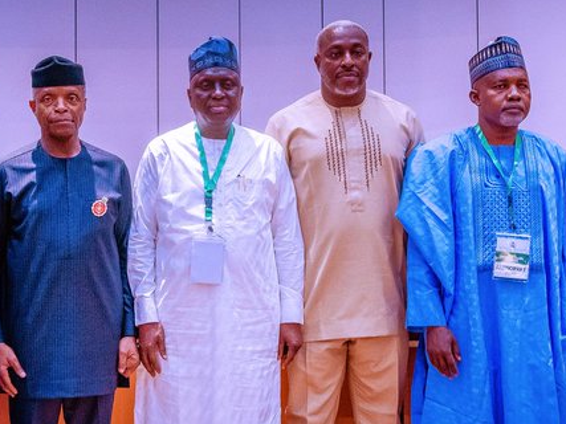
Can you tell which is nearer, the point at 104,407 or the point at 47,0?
the point at 104,407

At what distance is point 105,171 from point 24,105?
204cm

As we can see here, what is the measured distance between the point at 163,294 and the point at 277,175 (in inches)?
21.6

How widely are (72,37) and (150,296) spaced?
2250mm

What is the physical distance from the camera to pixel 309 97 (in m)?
3.38

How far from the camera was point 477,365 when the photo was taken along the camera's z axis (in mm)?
3115

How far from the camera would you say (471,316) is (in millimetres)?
3114

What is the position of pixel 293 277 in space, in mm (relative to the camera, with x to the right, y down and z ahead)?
(25, 213, 3086)

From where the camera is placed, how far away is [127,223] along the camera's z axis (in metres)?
2.97

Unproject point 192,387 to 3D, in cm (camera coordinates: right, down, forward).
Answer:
(-30, 56, 298)

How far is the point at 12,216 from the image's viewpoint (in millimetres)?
2792

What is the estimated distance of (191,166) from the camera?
3008 millimetres

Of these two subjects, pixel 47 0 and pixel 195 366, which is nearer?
pixel 195 366

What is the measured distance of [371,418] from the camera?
325cm

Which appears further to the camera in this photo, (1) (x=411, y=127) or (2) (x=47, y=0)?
(2) (x=47, y=0)

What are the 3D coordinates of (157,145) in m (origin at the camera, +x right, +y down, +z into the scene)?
(-0.43, -0.23, 3.07)

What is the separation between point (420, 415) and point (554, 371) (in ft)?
1.47

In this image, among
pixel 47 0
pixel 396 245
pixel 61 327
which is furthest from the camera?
pixel 47 0

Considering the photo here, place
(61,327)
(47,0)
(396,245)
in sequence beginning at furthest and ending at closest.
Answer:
1. (47,0)
2. (396,245)
3. (61,327)

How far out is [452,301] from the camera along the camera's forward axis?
10.3 feet

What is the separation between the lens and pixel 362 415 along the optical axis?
3.26 m

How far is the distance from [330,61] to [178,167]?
66 cm

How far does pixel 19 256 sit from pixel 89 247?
0.73 ft
